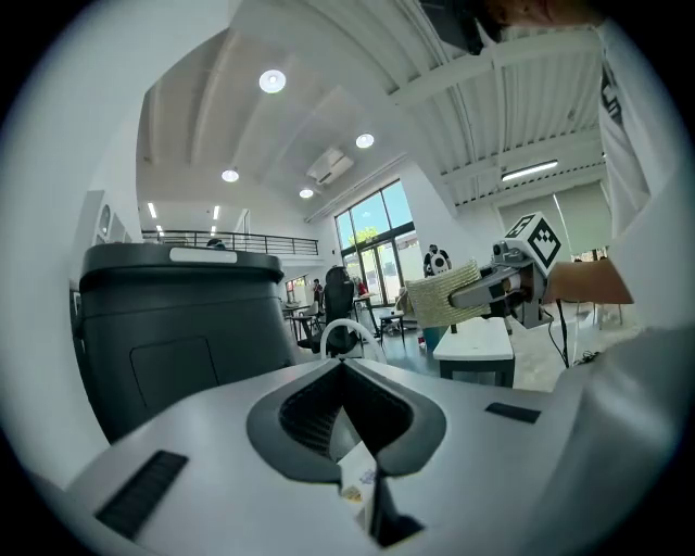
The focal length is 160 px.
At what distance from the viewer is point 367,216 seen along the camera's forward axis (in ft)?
18.644

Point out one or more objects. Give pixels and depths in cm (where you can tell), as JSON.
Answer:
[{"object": "dark bin", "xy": [179, 325]}, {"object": "scrubber", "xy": [441, 295], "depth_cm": 22.8}]

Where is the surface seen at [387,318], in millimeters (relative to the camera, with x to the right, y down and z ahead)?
(654, 612, 2332)

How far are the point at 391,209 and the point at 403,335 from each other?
4150 mm

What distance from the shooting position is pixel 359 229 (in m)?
5.966

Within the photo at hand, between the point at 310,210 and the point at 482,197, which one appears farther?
the point at 310,210

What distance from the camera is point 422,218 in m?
4.149

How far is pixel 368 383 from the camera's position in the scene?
77mm

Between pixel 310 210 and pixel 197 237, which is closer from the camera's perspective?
pixel 197 237

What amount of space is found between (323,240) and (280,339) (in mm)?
6946

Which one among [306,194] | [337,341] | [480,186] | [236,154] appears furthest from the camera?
[306,194]

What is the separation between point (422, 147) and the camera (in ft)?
5.129

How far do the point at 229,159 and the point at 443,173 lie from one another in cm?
542.1

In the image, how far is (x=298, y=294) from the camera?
634.7cm

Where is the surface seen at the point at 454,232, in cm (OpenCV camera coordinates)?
(286.5, -114.2, 366.0)

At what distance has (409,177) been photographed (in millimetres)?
4215

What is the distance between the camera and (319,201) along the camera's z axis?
6179mm

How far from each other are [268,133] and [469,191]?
5.091m
